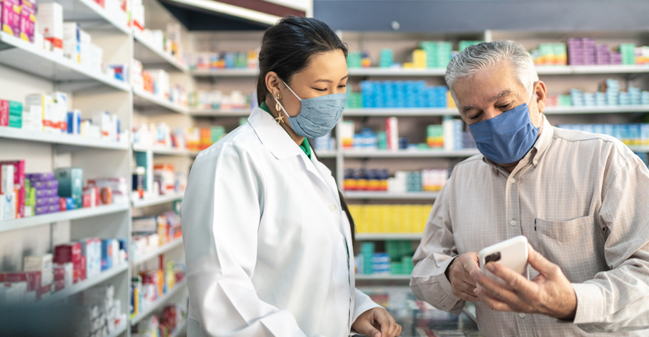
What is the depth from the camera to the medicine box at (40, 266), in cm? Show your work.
Opposite edges: (41, 254), (41, 286)
Actual span across the line of sight ≈ 18.5 cm
Apparent span = 286 − 254 = 32 px
Focal length ≈ 400 px
Distance from the camera = focal length × actual span ÷ apparent span = 400 × 18.5 ÷ 32 = 231.2 cm
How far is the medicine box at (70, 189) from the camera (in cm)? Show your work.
Opposite edges: (75, 167), (75, 207)
Actual span across the line of sight ≈ 25.4 cm
Apparent span = 207 − 167 = 40 px
Distance from the camera = focal length × actual span ÷ apparent span = 400 × 25.4 ÷ 40 = 254.0 cm
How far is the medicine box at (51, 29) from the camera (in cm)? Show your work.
Opposite edges: (53, 2), (54, 47)
Actual span across the line of sight ≈ 26.1 cm
Apparent span = √((54 − 53)² + (47 − 2)²) = 45 px
Distance from the camera = focal length × actual span ÷ apparent span = 400 × 26.1 ÷ 45 = 232.0 cm
